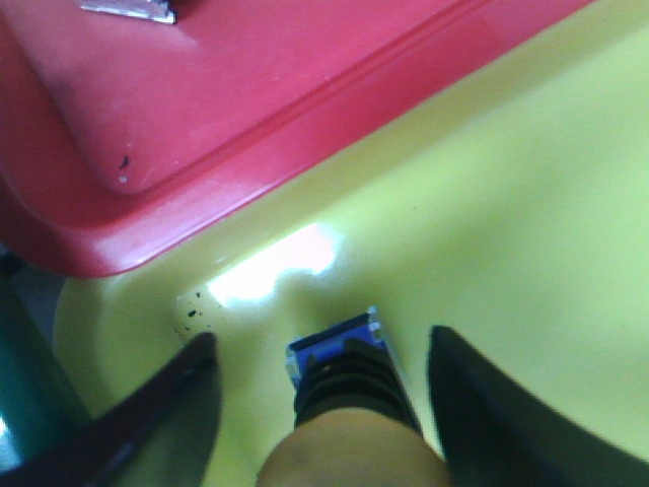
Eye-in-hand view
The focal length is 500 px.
**Question:** what depth is the spot at 359,415 at
In cm, please. Reply in plain English.
**Answer:** Roughly 8.9 centimeters from the viewpoint.

**Question:** what depth is the spot at 629,90 at
In cm, please. Reply in plain English.
**Answer:** Roughly 16.0 centimeters from the viewpoint.

**Question:** what depth is the spot at 624,179 at
In cm, please. Reply in plain English.
**Answer:** Roughly 16.1 centimeters from the viewpoint.

**Question:** what depth is the spot at 469,118 at
In cm, please. Reply in plain English.
**Answer:** Roughly 16.1 centimeters from the viewpoint.

**Question:** what depth is the spot at 477,160 at
In cm, please. Reply in plain English.
**Answer:** Roughly 16.4 centimeters from the viewpoint.

**Question:** what depth is the spot at 63,407 at
In cm, please. Reply in plain English.
**Answer:** Roughly 11.5 centimeters from the viewpoint.

**Question:** How far does the camera sit from the spot at 393,251 in cm? Reply in plain English.
**Answer:** I'd estimate 16.8 centimeters.

**Question:** what is distance between the spot at 393,251 and the spot at 624,179
In cm, please. Reply in plain English.
**Answer:** Around 7.6 centimeters.

